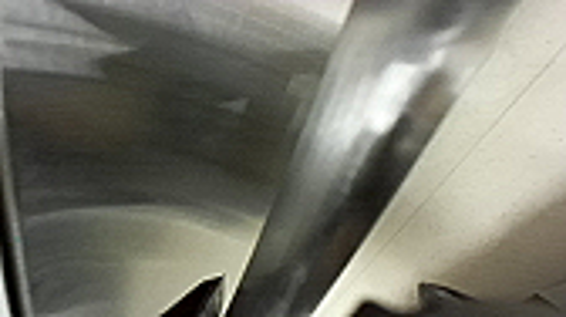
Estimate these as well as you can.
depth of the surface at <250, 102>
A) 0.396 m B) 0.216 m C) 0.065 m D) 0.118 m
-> B
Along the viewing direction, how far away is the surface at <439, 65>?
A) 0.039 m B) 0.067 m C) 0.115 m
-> B
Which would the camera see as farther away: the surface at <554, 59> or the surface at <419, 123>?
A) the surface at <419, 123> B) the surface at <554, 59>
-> B
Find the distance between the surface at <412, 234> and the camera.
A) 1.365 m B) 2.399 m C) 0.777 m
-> C
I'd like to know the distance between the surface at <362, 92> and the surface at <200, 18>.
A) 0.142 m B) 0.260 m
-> A
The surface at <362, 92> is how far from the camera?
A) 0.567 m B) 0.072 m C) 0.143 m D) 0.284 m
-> B
